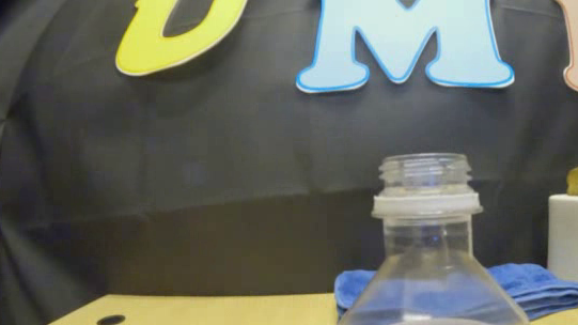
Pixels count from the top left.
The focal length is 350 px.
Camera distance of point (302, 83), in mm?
about 570 mm

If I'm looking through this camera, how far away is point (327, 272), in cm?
about 53.5 cm

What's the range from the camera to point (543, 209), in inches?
about 17.3 in

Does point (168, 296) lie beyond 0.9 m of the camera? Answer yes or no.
no

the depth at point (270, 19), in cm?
about 62.0 cm

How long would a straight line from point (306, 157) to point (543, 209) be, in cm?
about 40.8 cm

